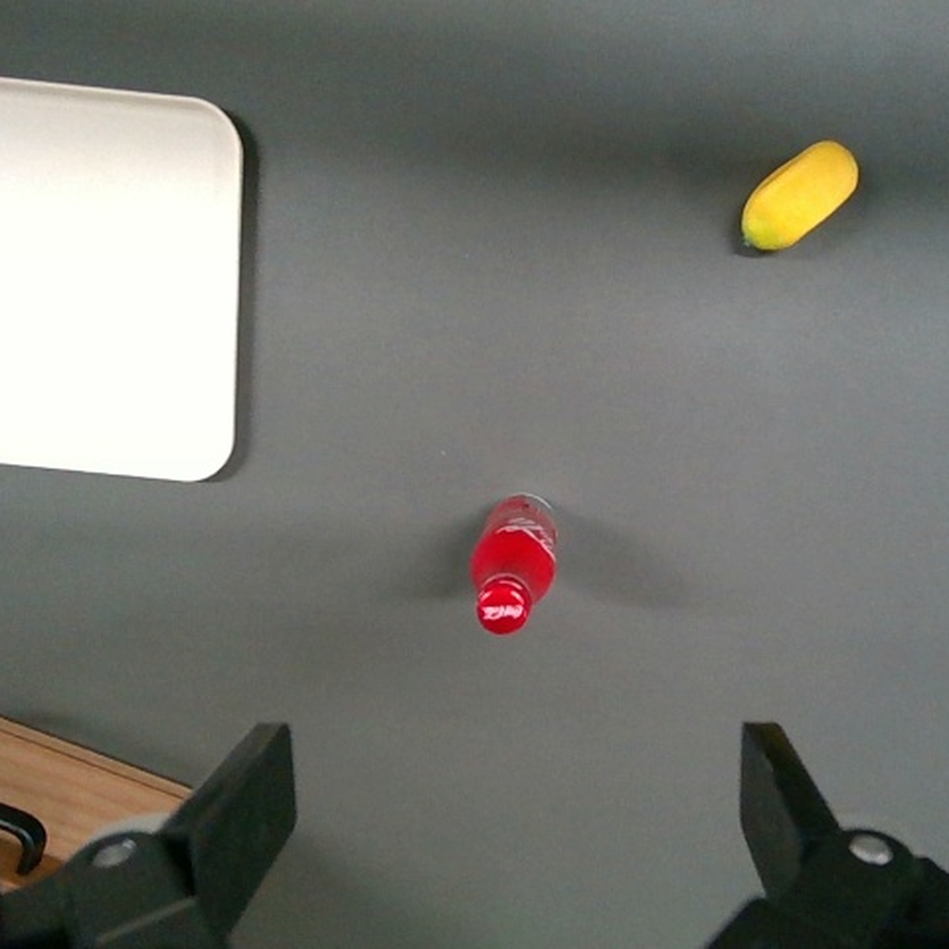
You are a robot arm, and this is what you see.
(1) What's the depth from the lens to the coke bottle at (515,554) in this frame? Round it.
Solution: Roughly 0.44 meters from the viewpoint.
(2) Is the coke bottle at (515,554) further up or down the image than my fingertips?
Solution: The coke bottle at (515,554) is further up in the image.
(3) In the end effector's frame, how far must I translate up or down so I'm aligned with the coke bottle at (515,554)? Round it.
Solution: Shift 0.03 meters down.
